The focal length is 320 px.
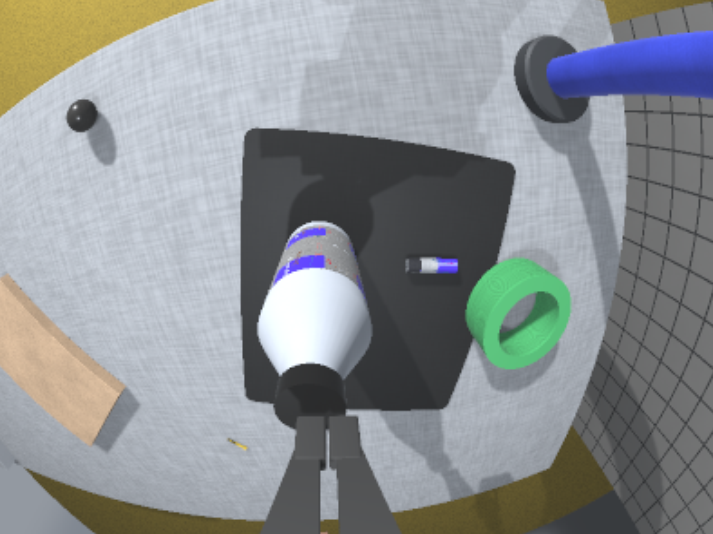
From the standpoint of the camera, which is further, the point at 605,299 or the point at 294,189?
the point at 605,299

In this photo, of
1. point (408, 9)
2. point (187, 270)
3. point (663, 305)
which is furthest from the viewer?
point (663, 305)

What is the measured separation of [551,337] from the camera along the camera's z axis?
306 millimetres

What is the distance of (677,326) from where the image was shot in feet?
1.051

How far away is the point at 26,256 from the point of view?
266 millimetres

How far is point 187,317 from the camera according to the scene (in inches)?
12.44

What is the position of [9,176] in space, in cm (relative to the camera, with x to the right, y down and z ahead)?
(-43.4, -11.3, 22.6)

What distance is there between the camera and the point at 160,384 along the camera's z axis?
1.146ft

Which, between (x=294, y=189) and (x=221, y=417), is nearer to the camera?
(x=294, y=189)

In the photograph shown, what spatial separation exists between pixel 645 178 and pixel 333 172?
0.490 m

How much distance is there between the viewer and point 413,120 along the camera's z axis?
0.265 meters

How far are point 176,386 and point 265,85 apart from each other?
1.196 feet

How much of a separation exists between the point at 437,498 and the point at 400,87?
2.158 feet

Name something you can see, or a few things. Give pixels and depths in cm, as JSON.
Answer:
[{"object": "box", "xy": [51, 364], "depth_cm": 30.7}, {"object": "battery", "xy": [431, 265], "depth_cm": 29.9}, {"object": "bottle", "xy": [315, 323], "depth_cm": 14.9}, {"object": "ball", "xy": [82, 114], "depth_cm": 19.9}]

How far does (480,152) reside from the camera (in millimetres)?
280

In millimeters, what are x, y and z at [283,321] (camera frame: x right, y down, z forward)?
(-35, 26, 153)

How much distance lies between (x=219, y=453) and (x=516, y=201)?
1.697 feet

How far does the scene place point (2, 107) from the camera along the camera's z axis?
0.783m
